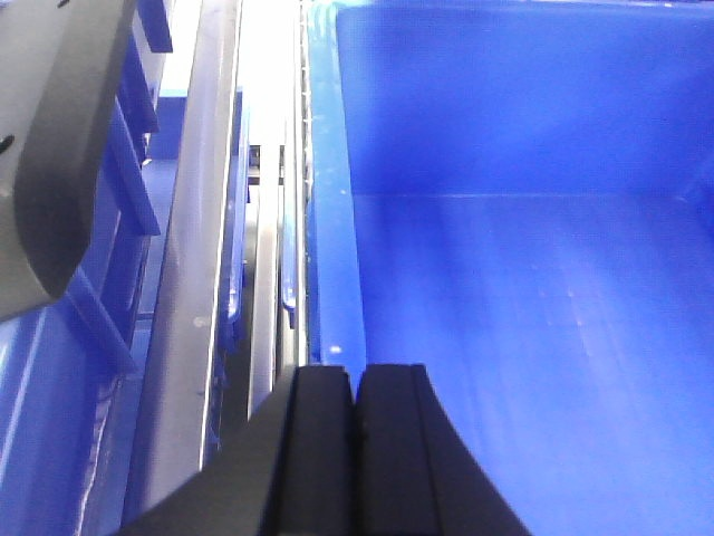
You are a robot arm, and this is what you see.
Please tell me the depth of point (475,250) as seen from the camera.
Close to 41.7cm.
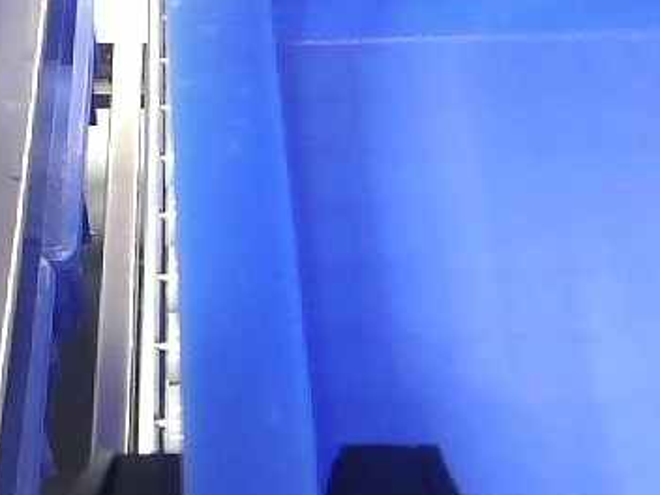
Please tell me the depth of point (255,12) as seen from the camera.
Close to 13.8cm.
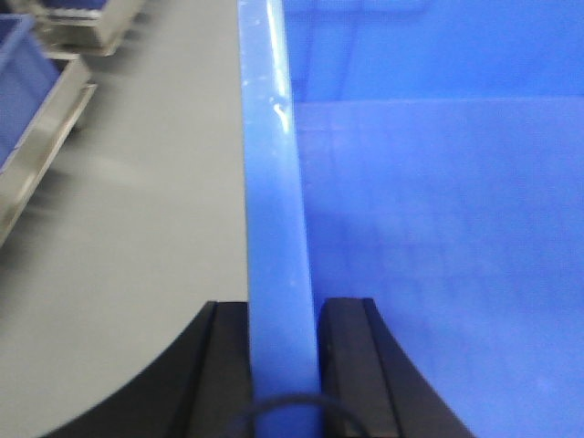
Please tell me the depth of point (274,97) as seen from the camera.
Close to 11.5cm.
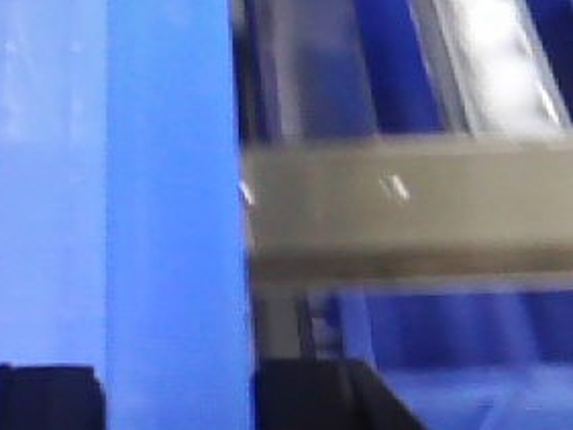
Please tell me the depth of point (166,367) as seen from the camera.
Close to 10.7cm.
